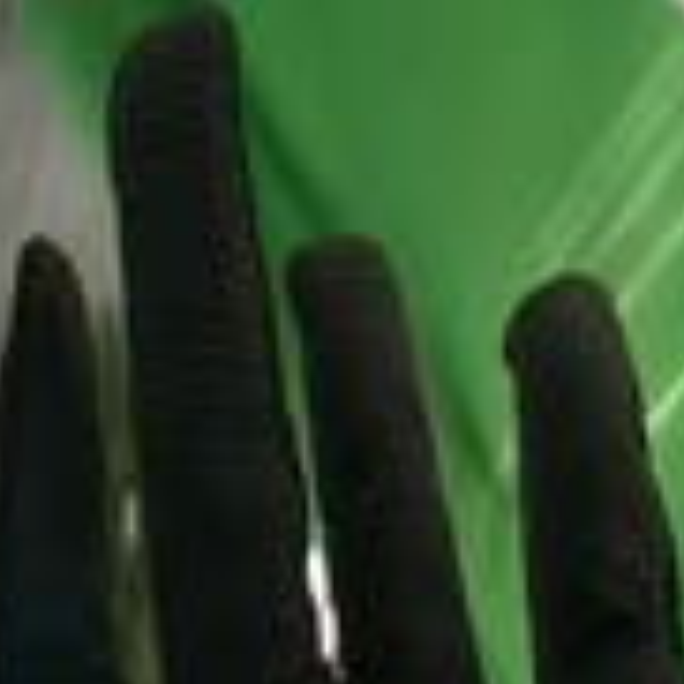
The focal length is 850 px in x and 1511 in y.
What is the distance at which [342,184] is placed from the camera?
4.263 ft

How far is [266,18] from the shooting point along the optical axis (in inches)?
50.17

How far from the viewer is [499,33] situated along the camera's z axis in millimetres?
1230

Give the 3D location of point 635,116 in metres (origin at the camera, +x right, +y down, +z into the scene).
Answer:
(0.421, -0.180, 1.222)

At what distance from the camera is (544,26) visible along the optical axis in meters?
1.22

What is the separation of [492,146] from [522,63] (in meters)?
0.08

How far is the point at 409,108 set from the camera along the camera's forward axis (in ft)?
4.16

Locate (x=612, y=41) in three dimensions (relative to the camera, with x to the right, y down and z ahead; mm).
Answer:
(382, -236, 1210)

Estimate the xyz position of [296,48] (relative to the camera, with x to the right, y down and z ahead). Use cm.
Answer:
(-6.3, -23.5, 127.6)

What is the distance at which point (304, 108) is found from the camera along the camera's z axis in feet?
4.23

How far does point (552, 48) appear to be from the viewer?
4.017 feet

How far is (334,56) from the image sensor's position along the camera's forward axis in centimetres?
126.9

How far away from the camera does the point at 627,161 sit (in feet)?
4.05
